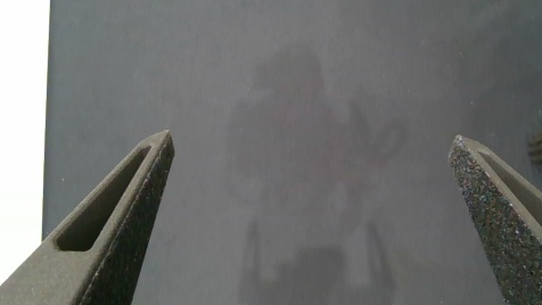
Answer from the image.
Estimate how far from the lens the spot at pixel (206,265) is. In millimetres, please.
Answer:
331
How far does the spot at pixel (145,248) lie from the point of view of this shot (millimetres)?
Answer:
99
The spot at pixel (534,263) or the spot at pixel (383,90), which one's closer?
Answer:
spot at pixel (534,263)
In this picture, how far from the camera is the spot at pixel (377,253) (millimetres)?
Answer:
317
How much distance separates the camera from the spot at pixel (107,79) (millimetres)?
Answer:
379
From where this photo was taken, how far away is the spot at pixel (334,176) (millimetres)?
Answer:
335
